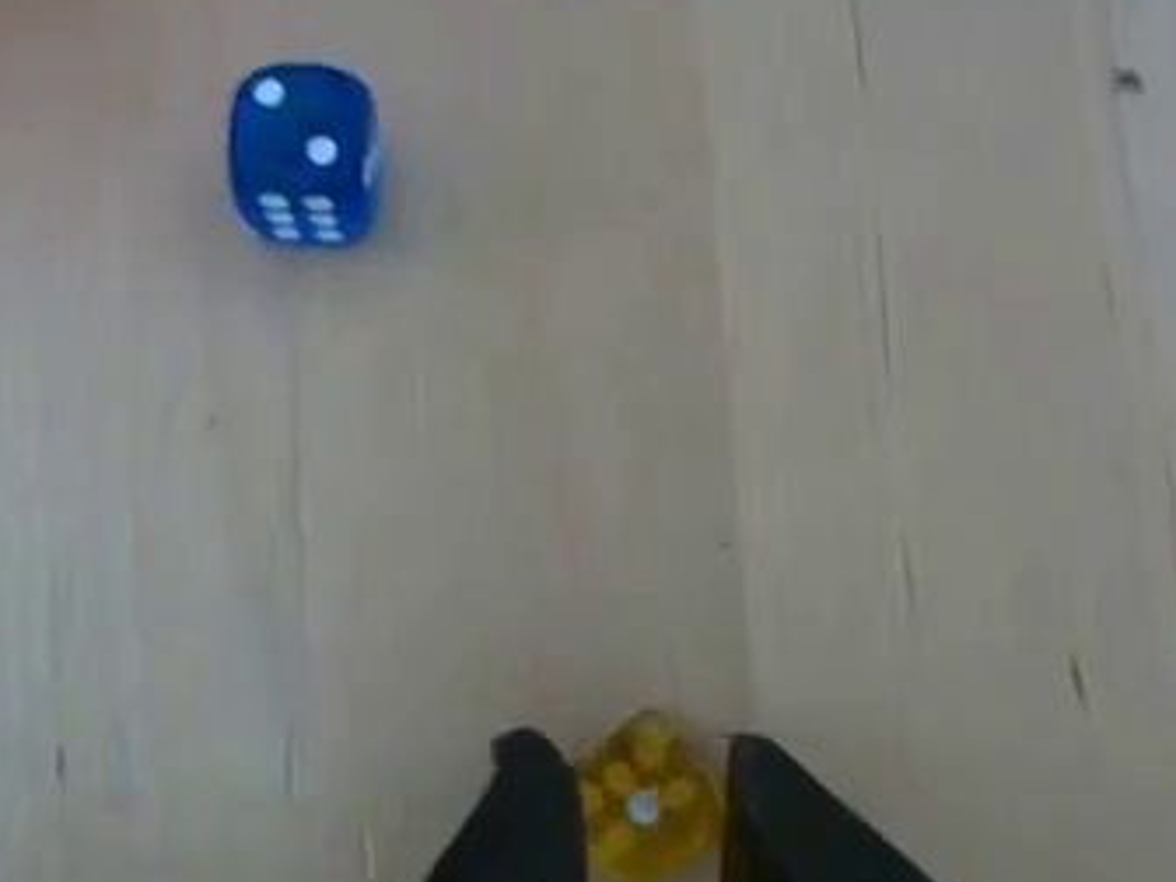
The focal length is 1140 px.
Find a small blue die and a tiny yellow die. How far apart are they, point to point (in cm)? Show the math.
Small blue die: at (306, 131), depth: about 11.5 cm
Tiny yellow die: at (649, 782), depth: about 9.6 cm
Offset across the image: about 7.1 cm
Depth offset = 11.5 - 9.6 = 1.9 cm
Straight-line distance = sqrt(offset across the image^2 + depth offset^2) = sqrt(7.1^2 + 1.9^2) = 7.3 cm
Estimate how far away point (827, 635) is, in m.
0.123
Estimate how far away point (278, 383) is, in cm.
12.5
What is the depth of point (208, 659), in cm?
12.1
